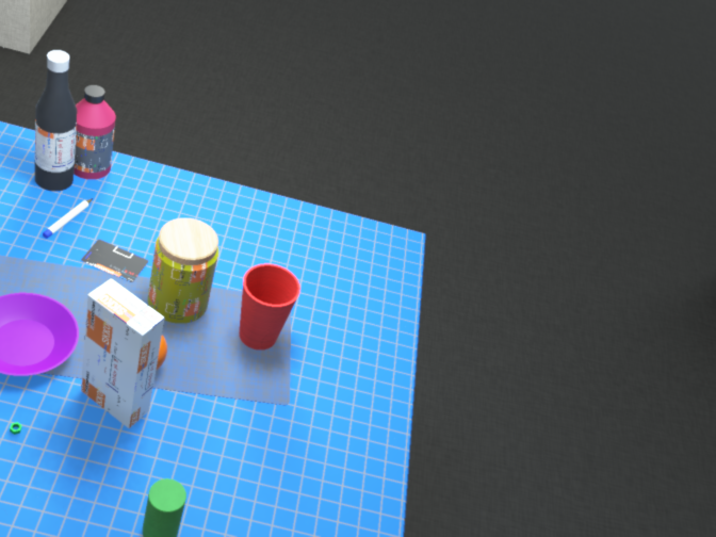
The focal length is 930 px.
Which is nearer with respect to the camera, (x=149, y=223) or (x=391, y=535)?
(x=391, y=535)

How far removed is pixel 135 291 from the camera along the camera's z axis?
133.6 centimetres

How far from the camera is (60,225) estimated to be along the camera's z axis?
4.521 feet

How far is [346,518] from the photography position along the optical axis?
3.825ft

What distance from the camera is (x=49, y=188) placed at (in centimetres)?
143.2

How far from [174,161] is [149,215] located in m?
1.365

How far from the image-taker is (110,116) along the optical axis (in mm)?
1424

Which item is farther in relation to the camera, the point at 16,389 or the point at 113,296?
the point at 16,389

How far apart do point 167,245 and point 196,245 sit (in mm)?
39

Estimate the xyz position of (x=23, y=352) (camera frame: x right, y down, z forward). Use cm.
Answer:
(-44.3, 11.1, 120.7)

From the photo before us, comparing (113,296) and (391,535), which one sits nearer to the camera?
(113,296)

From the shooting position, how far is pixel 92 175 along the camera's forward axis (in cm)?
147.2

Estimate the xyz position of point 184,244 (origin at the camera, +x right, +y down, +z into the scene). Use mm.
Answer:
(-234, -32, 1238)

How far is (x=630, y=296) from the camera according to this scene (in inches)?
113.28

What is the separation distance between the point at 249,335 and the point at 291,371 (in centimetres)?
7.9

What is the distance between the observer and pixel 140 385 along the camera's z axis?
3.681 ft

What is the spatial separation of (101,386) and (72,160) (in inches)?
17.03
